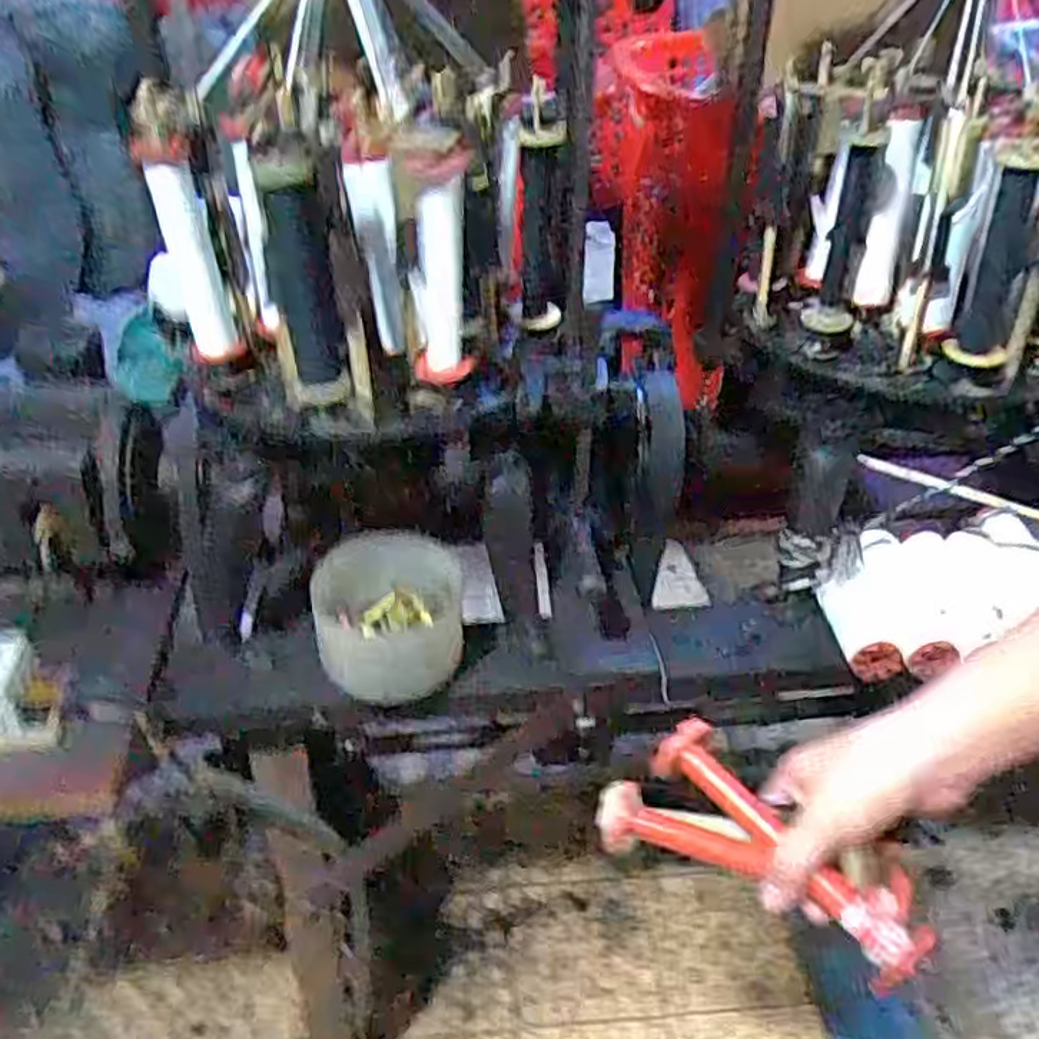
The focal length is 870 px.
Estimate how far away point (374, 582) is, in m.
0.66
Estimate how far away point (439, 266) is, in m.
0.58
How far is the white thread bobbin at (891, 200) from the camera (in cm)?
68.7
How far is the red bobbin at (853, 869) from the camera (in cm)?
45.7
